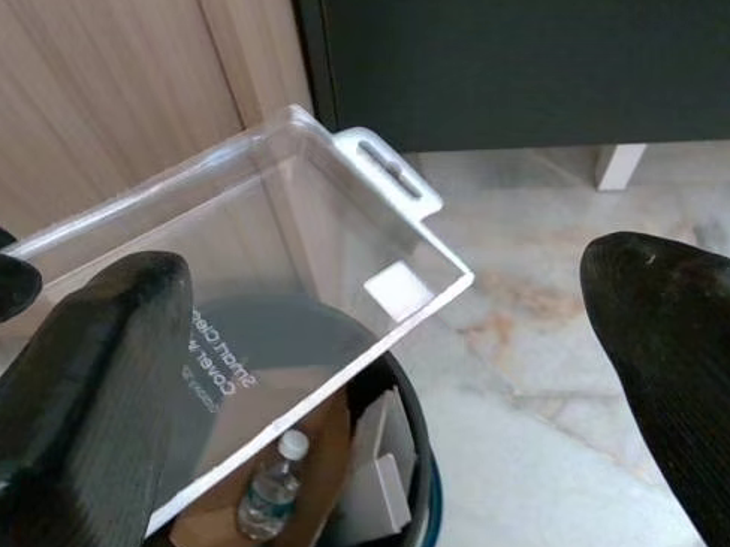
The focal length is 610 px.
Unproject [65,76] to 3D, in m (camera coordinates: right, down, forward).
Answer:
(-0.205, -0.134, 0.400)

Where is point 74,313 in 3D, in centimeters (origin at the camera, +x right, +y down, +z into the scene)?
(-3.4, 0.5, 7.0)

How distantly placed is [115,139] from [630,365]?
0.46 metres

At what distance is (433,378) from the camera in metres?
0.79

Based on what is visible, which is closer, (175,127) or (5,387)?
(5,387)

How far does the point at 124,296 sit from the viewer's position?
7.4 centimetres

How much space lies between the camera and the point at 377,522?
48.0 centimetres

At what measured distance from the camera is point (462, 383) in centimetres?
78.6

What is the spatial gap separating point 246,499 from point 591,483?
40.3cm

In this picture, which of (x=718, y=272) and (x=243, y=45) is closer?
(x=718, y=272)

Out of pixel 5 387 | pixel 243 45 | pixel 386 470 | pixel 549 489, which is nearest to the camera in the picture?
pixel 5 387

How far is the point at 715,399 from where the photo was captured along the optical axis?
0.07 m

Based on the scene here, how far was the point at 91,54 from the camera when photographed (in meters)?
0.38

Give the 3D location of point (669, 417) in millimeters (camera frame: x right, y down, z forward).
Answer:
(39, 19, 81)

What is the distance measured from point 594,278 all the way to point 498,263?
2.524ft

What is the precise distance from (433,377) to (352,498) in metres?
0.29

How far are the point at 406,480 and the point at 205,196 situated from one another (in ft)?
1.02

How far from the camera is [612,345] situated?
0.10 metres

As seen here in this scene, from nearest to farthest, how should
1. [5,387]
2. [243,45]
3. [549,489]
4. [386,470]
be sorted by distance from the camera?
1. [5,387]
2. [243,45]
3. [386,470]
4. [549,489]

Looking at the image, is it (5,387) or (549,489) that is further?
(549,489)

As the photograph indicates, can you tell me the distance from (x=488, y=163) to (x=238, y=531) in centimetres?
61.6

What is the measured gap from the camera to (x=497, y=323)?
81.8cm

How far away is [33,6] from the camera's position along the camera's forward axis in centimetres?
34.3
